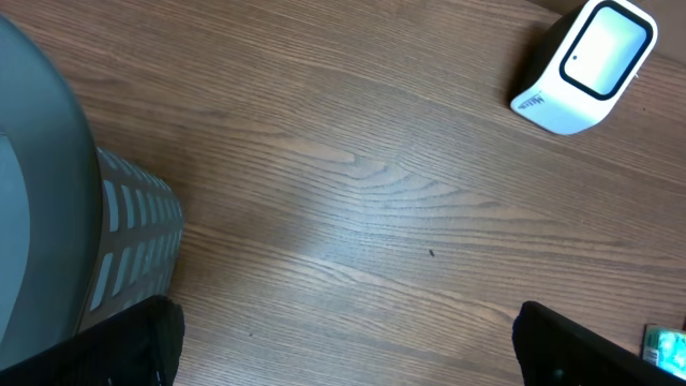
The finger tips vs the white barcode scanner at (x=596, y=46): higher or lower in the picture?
lower
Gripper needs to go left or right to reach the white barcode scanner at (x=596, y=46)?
right
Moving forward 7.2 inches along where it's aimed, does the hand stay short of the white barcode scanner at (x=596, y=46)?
yes
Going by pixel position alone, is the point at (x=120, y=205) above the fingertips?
yes
